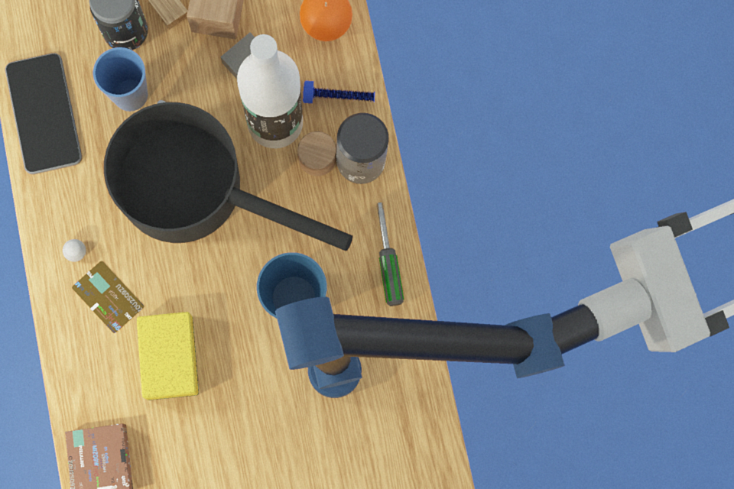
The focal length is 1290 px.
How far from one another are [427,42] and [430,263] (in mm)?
474

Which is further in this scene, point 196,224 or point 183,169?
point 183,169

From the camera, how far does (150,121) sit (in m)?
1.712

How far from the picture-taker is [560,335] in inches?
54.00

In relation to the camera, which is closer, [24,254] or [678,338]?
[678,338]

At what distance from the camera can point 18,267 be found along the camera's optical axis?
8.593ft

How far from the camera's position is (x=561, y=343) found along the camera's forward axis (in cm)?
137.2

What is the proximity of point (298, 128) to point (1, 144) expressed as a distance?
1148mm

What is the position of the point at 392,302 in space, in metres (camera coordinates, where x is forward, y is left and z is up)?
(1.699, -0.034, -0.077)

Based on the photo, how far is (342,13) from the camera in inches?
68.17

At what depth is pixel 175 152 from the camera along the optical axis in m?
1.747

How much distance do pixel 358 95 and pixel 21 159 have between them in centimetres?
46.2

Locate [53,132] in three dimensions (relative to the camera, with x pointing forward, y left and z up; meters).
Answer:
(1.743, 0.422, 0.151)

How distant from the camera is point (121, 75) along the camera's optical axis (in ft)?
5.725

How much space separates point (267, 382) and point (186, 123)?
1.197ft

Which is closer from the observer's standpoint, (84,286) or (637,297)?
(637,297)

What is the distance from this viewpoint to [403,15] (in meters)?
2.742
